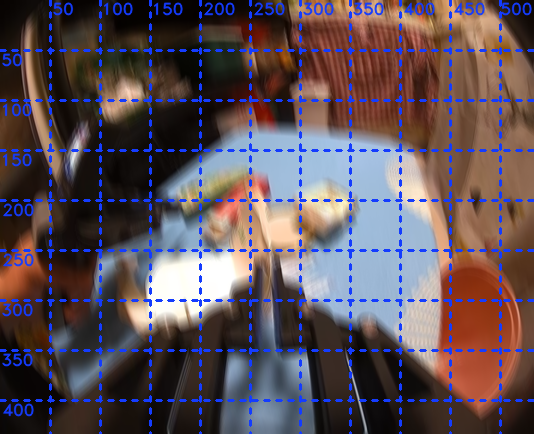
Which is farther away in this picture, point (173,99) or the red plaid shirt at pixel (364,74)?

red plaid shirt at pixel (364,74)

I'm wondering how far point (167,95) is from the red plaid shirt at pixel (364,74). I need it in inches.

39.2

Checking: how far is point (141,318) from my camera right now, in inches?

5.9

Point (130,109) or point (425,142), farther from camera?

point (425,142)

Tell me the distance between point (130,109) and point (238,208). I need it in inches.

12.0

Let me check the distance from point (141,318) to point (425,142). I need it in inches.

57.4

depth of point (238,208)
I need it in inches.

10.3

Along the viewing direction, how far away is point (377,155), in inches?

14.8

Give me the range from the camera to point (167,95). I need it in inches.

15.2

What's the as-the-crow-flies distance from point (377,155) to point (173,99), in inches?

17.6

